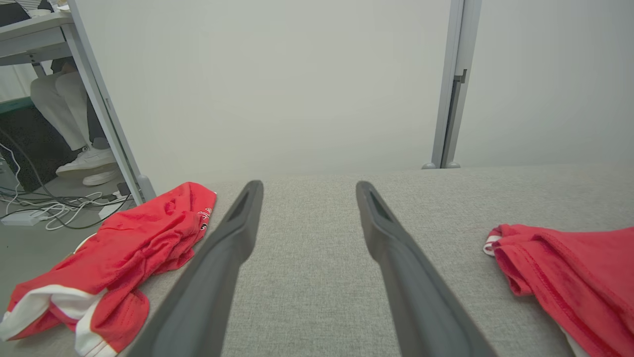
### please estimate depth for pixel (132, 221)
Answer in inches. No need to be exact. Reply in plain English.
Relative to the camera, pixel (132, 221) sits at a depth of 13 inches.

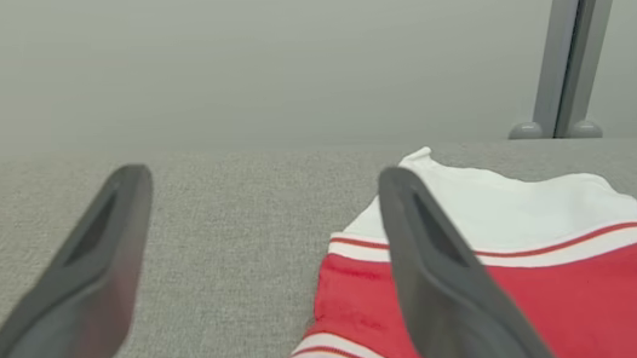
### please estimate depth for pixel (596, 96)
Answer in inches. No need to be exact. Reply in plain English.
Relative to the camera, pixel (596, 96) sits at a depth of 28 inches.

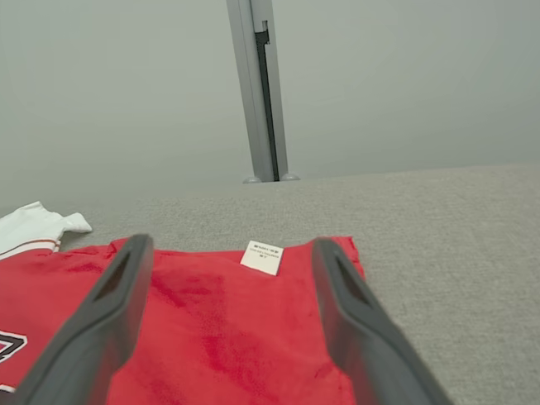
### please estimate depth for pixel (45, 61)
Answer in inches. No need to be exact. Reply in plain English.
Relative to the camera, pixel (45, 61) sits at a depth of 27 inches.

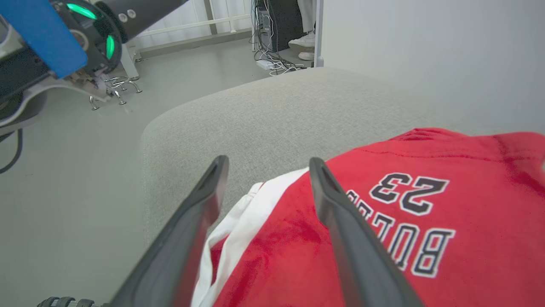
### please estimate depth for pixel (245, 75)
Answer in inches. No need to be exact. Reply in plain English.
Relative to the camera, pixel (245, 75) sits at a depth of 67 inches.

